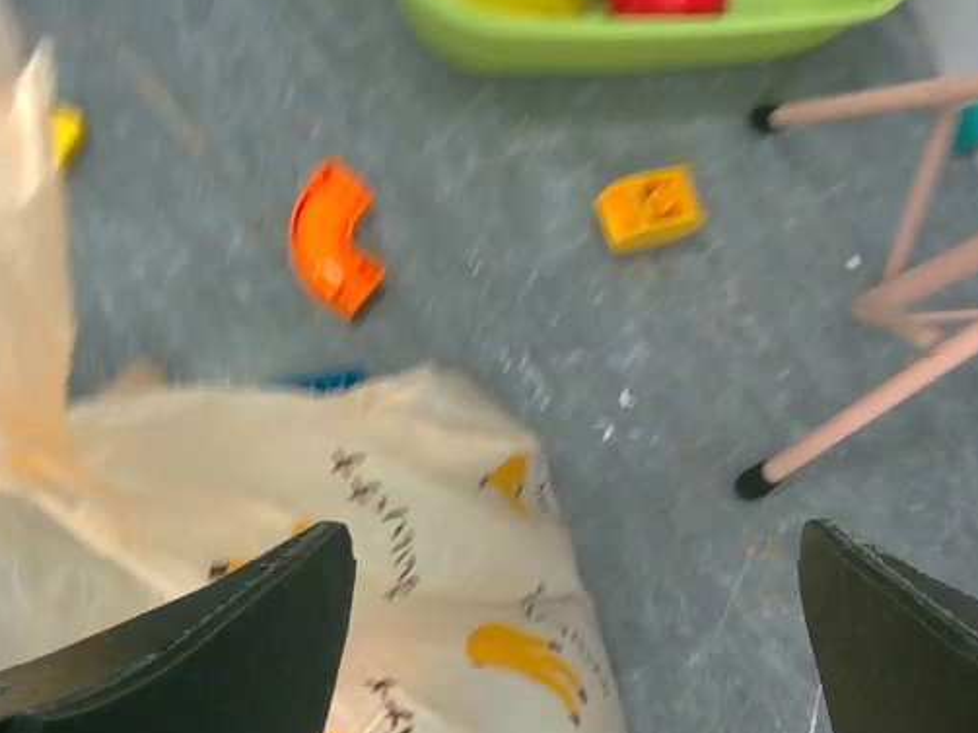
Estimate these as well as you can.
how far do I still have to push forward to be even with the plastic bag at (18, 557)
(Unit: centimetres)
3.3
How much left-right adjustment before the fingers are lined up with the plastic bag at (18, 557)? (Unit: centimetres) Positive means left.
14.8
